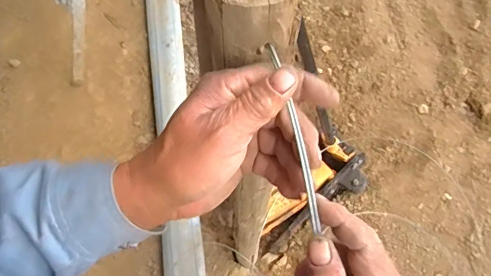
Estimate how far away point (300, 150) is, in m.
0.289
